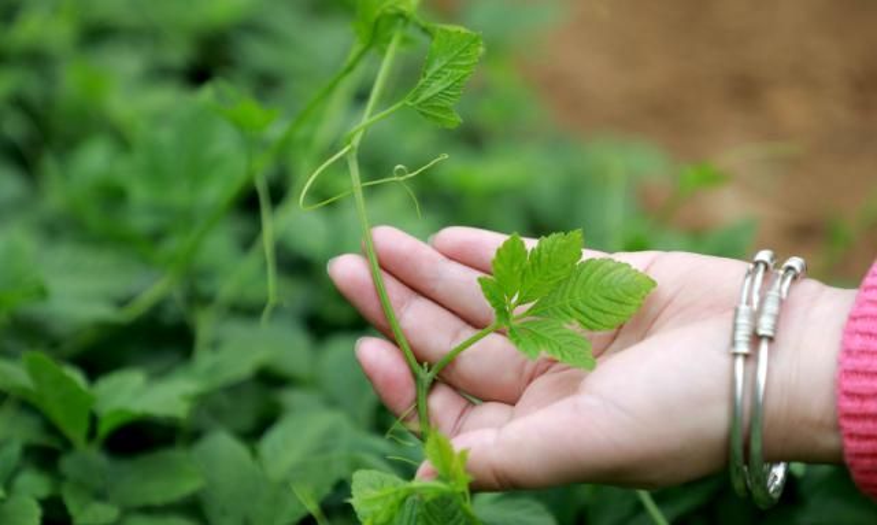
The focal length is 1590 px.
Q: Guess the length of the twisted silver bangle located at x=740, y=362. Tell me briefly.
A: Roughly 6.5 cm.
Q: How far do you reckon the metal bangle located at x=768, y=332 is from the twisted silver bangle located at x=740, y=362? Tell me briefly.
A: Best guess: 1.2 cm.
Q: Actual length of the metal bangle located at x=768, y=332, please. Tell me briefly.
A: Best guess, 6.6 cm.
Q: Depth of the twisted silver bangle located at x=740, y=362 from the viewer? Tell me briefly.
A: Approximately 41.7 cm.
